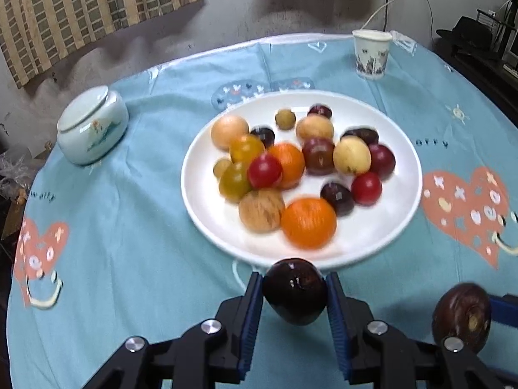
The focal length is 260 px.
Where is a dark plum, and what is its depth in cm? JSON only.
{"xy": [295, 291], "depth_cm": 10.8}
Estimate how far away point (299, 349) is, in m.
0.188
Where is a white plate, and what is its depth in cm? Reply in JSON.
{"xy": [210, 215], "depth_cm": 23.6}
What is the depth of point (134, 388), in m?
0.046
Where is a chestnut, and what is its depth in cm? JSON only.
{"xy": [461, 318], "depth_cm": 10.1}
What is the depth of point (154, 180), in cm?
28.3
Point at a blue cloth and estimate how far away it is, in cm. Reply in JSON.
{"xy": [126, 240], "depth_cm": 24.1}
